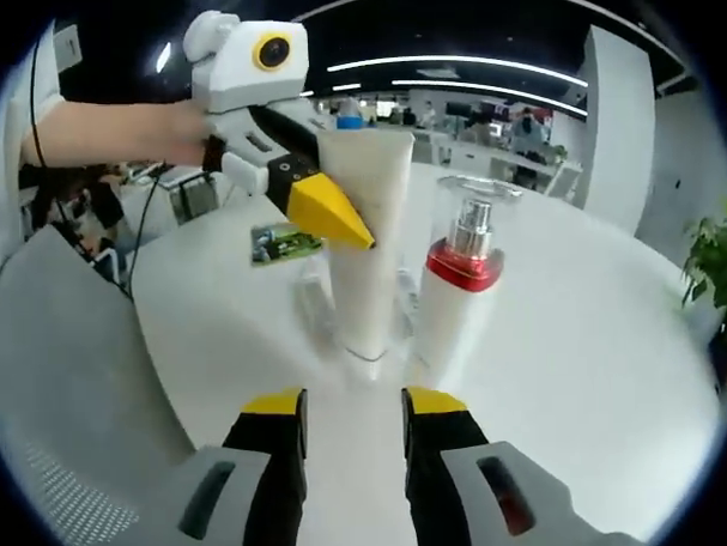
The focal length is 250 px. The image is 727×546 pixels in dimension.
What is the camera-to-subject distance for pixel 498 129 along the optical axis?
3.55 m

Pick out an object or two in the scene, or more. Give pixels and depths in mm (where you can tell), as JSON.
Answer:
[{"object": "white table", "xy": [599, 384]}, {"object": "white squeeze tube", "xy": [367, 287], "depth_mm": 153}, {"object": "green sachet", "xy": [285, 244], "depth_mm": 407}, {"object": "white pump bottle", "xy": [461, 290], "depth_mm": 118}]

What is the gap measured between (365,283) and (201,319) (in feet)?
0.77

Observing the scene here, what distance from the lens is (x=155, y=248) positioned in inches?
17.25

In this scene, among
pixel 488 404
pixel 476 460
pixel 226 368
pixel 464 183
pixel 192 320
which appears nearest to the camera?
pixel 476 460

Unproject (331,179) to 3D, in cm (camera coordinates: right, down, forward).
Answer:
(-1.7, -5.0, 12.8)

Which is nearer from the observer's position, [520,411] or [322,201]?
[322,201]

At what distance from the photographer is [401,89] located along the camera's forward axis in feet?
14.74

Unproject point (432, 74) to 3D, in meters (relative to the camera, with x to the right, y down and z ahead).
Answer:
(1.545, -4.310, 4.118)

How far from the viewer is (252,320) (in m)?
0.27

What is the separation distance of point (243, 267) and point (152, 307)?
0.529ft

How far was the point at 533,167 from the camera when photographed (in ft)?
6.09

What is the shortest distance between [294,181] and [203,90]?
0.325 ft

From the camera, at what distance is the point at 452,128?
4.60m

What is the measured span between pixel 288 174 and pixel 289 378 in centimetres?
17.0

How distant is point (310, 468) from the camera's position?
0.453 feet

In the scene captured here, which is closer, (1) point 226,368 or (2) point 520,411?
(2) point 520,411

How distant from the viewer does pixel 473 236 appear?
11.2cm
